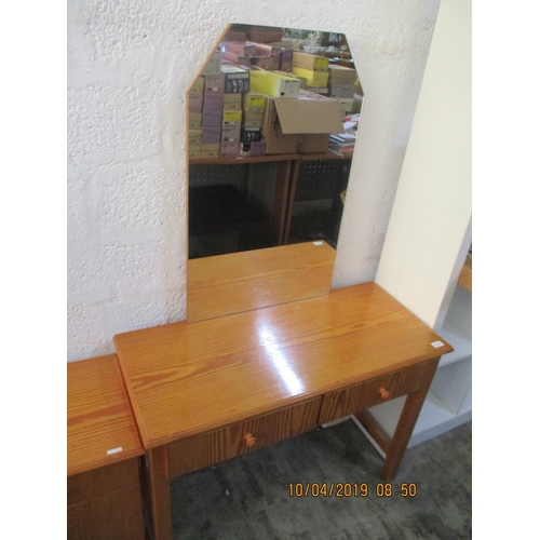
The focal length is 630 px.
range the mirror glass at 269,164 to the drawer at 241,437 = 0.78 m.
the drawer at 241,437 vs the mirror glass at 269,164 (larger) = The mirror glass.
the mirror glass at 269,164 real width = 0.47 m.
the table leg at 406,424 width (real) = 0.06 m.
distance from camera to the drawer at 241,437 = 1.68 m.
